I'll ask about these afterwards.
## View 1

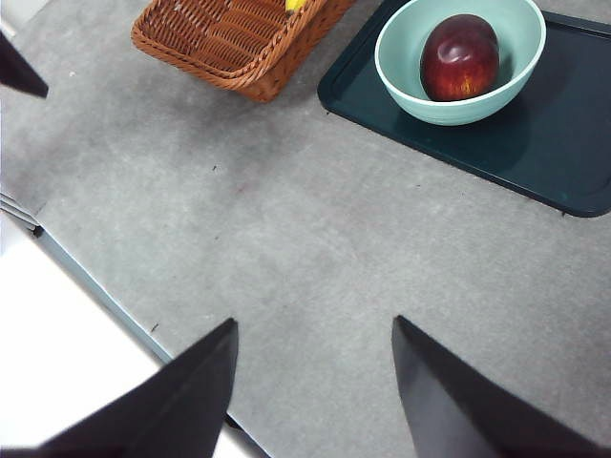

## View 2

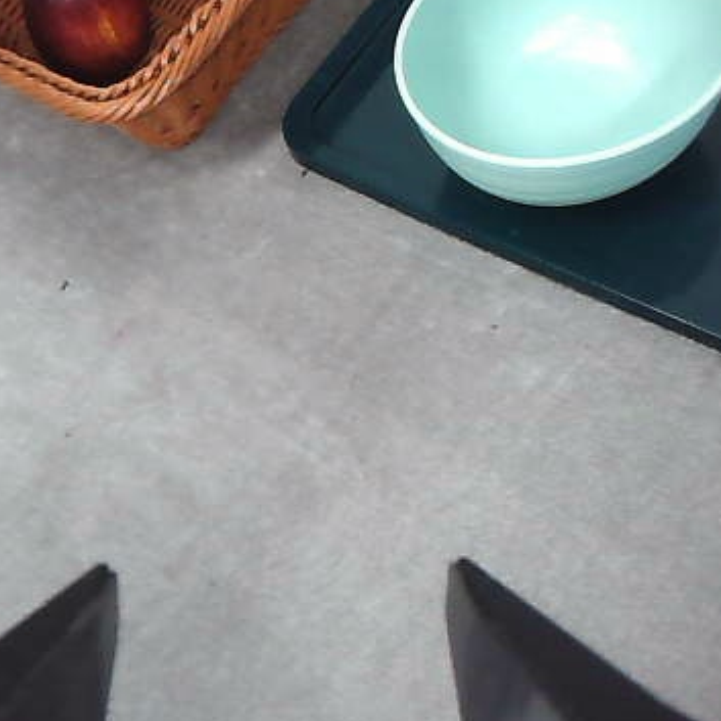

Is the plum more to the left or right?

left

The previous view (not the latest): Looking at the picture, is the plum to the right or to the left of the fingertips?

right

